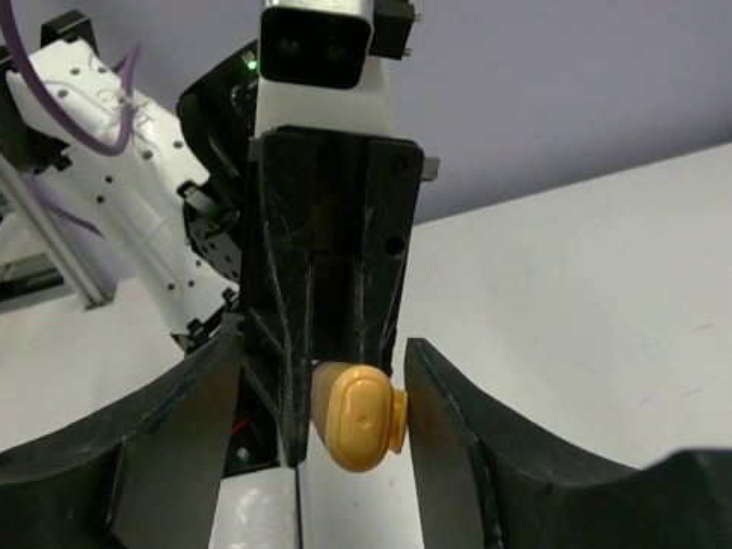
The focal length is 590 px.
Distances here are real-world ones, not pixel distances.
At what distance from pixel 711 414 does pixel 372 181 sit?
0.470m

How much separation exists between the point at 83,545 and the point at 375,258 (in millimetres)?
173

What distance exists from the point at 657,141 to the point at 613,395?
47.8 cm

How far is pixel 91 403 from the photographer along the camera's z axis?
73.3 centimetres

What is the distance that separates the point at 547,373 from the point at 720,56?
1.762 ft

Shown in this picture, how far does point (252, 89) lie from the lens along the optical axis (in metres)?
0.297

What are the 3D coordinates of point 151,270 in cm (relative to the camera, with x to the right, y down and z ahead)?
(-19.8, -0.4, 53.9)

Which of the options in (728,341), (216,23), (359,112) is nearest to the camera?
(359,112)

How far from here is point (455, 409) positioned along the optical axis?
95 mm

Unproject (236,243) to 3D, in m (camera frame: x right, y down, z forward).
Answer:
(-0.079, -0.019, 0.357)

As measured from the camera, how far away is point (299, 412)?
0.659 feet

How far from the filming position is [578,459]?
0.075 metres

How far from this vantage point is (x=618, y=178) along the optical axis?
0.835m

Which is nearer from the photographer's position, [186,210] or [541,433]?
[541,433]

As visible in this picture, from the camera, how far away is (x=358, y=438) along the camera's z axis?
0.137 meters

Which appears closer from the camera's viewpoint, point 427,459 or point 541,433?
point 541,433

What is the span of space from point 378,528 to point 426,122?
20.91 inches

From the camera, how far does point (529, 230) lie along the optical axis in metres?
0.796

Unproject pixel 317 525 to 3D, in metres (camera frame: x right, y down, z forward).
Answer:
(-0.045, 0.234, 0.548)

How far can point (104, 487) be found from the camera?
67 millimetres

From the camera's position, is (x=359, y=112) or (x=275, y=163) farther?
(x=359, y=112)

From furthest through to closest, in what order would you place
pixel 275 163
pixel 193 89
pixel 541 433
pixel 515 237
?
pixel 515 237, pixel 193 89, pixel 275 163, pixel 541 433

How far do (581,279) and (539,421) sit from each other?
0.674 feet
